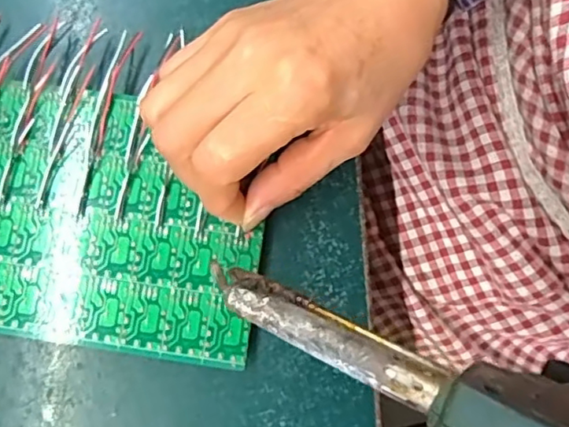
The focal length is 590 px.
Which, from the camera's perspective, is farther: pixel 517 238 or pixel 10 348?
pixel 517 238

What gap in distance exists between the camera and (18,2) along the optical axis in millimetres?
299

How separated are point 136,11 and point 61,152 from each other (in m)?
0.086

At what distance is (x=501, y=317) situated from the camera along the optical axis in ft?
1.234

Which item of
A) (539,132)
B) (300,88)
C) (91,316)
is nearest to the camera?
(300,88)

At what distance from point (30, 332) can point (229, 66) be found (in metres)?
0.145

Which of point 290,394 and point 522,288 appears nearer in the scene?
point 290,394

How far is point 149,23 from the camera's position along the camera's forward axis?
301mm

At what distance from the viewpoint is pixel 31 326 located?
254 mm

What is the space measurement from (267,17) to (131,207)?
104 mm

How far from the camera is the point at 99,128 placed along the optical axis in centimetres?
27.5

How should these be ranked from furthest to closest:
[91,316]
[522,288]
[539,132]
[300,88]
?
[522,288]
[539,132]
[91,316]
[300,88]

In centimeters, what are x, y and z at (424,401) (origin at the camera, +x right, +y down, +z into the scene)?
(4.1, 5.5, 17.7)

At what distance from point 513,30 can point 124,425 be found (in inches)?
10.99

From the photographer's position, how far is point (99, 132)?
27.5cm

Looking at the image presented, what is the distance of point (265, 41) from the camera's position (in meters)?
0.220

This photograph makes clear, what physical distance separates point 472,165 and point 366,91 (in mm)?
132

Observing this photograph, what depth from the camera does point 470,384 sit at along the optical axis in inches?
6.50

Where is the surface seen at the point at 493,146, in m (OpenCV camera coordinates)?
(0.112, -0.036, 0.331)

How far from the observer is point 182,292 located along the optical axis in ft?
0.861

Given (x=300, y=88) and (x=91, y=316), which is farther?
(x=91, y=316)

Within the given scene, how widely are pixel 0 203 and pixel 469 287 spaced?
27.7 centimetres

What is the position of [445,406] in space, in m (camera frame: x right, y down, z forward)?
(0.044, 0.054, 0.168)
